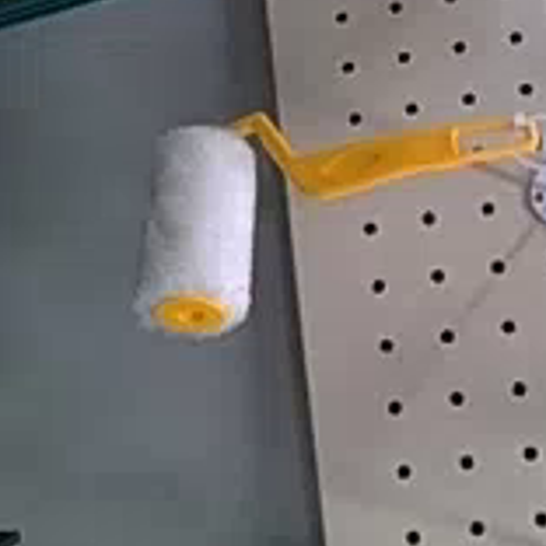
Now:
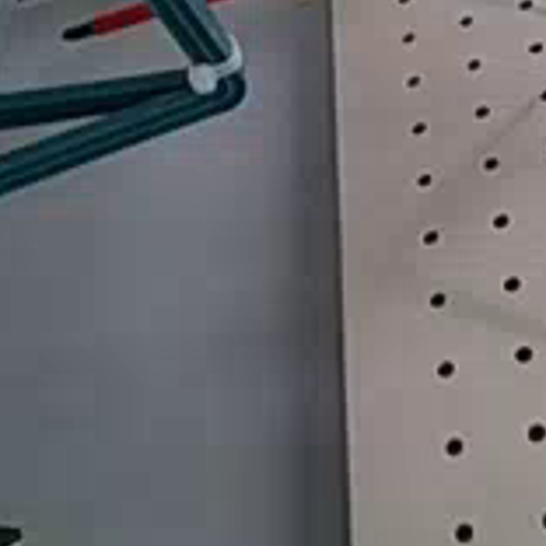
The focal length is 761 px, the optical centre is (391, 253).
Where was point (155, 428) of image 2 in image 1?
[120, 215]
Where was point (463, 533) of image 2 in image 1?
[377, 286]
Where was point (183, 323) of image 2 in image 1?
[132, 128]
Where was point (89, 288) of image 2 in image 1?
[35, 94]
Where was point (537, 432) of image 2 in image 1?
[428, 217]
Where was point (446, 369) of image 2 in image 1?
hidden
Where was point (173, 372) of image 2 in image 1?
[128, 170]
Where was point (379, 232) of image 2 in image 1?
[306, 61]
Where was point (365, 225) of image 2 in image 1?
[294, 54]
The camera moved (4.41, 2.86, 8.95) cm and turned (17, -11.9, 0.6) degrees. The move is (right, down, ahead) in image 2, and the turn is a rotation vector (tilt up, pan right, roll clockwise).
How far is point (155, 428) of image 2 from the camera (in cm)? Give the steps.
Match in image 1: (120, 215)
Lens distortion: small
Corrected for the turn = (120, 215) rotated by (-17, 11.9, -0.6) degrees = (285, 444)
Disparity in x = 285 − 155 = 130 px
Pixels from centre = 285 − 391 = -106 px
Depth = (focal length × move right − pixels from centre × move ahead) ÷ disparity = (761 × 4.41 − (-106) × 8.95) ÷ 130 = (3356.01 − (-948.7)) ÷ 130 = 4304.71 ÷ 130 = 33.1 cm
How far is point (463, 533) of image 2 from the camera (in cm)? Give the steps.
Match in image 1: (377, 286)
Lens distortion: small
Corrected for the turn = (377, 286) rotated by (-17, 11.9, -0.6) degrees = (544, 525)
Disparity in x = 544 − 463 = 81 px
Pixels from centre = 544 − 391 = 153 px
Depth = (focal length × move right − pixels from centre × move ahead) ÷ disparity = (761 × 4.41 − 153 × 8.95) ÷ 81 = (3356.01 − 1369.35) ÷ 81 = 1986.66 ÷ 81 = 24.5 cm
